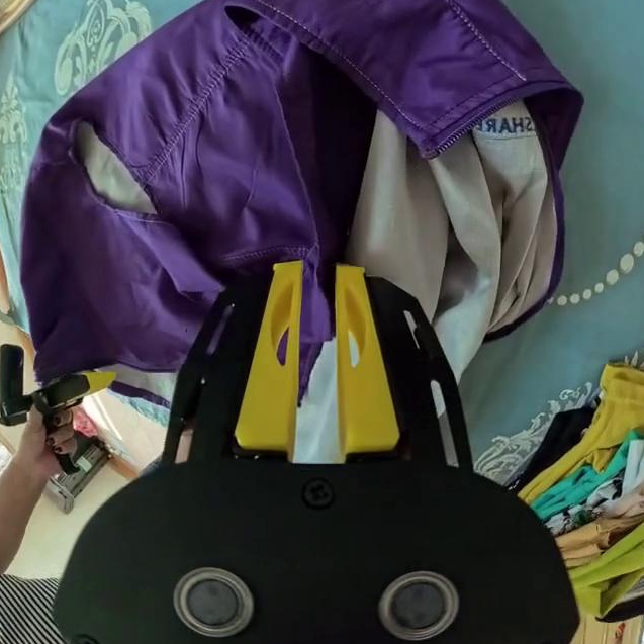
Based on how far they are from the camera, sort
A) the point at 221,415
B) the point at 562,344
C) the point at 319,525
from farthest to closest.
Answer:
1. the point at 562,344
2. the point at 221,415
3. the point at 319,525

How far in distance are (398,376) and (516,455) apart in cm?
32.3

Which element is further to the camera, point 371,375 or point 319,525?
point 371,375

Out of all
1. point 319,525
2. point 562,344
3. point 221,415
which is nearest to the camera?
point 319,525

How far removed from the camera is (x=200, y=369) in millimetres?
77

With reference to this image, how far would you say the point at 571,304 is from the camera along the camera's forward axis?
18.2 centimetres

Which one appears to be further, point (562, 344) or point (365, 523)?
point (562, 344)

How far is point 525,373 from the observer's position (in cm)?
22.4

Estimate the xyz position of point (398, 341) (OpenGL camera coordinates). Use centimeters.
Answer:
(2.4, -0.6, -8.7)

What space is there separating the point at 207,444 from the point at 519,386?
0.273 metres

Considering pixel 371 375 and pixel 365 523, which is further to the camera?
pixel 371 375

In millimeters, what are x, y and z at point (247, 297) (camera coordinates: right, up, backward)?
(-26, 8, -97)

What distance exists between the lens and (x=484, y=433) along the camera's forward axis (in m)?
0.268

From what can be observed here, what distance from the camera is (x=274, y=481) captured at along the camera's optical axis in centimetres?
5.2

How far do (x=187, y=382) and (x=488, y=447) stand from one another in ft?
1.076

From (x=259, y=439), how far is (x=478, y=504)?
5.0 cm

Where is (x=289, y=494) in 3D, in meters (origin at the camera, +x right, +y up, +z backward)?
(-0.006, -0.033, -0.050)

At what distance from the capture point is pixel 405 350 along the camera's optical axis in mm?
84

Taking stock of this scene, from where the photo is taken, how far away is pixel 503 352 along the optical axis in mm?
219

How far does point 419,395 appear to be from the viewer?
7.4 cm

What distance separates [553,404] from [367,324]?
0.276 meters

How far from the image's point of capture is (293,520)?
46 mm

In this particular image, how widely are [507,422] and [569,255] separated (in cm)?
17.8
